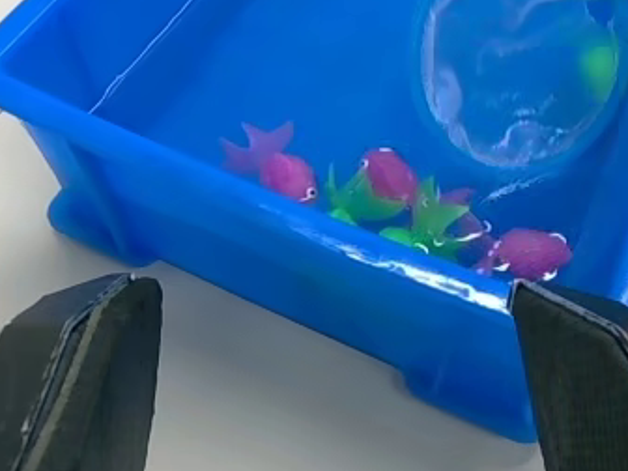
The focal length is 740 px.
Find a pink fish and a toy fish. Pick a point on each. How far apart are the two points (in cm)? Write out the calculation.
Pink fish: at (529, 255), depth ≈ 23.6 cm
Toy fish: at (285, 172), depth ≈ 24.9 cm
Offset across the image ≈ 8.4 cm
Depth offset = 24.9 - 23.6 = 1.3 cm
Distance = sqrt(offset across the image^2 + depth offset^2) = sqrt(8.4^2 + 1.3^2) = 8.5 cm
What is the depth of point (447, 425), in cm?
21.9
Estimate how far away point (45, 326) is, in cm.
7.2
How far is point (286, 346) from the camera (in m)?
0.23
